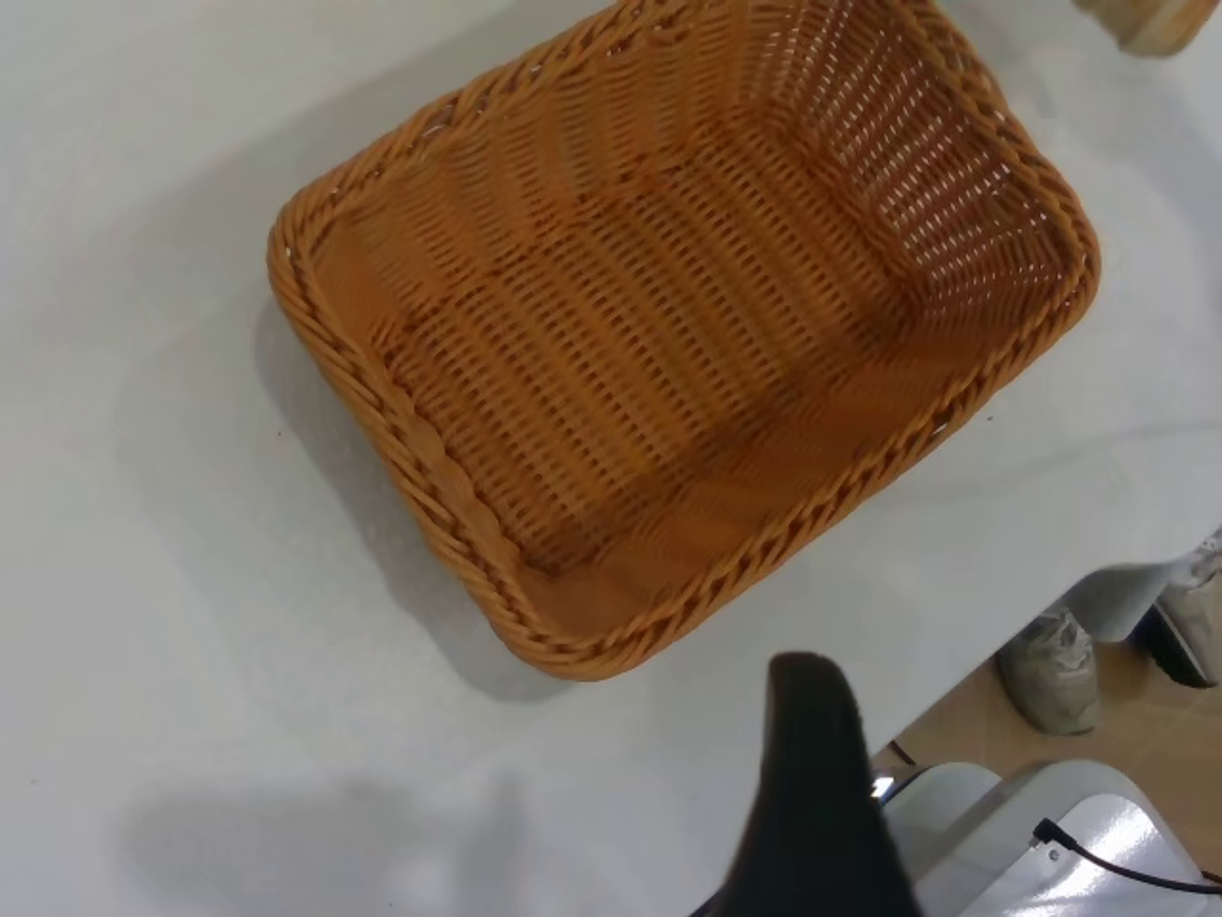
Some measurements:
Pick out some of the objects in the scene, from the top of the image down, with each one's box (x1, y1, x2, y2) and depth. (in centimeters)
brown wicker basket: [269, 0, 1098, 678]; 51.2 cm
gray shoe: [1134, 569, 1222, 688]; 148.8 cm
gray shoe: [997, 604, 1100, 736]; 142.9 cm

